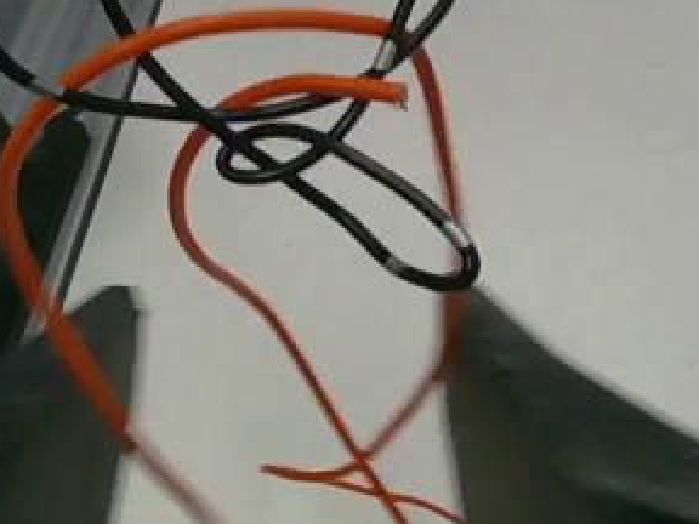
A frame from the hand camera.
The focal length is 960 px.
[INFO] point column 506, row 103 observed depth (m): 0.50
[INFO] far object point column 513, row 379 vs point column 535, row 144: point column 535, row 144
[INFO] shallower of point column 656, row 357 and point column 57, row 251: point column 656, row 357
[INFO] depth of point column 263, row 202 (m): 0.48
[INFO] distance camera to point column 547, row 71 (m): 0.51
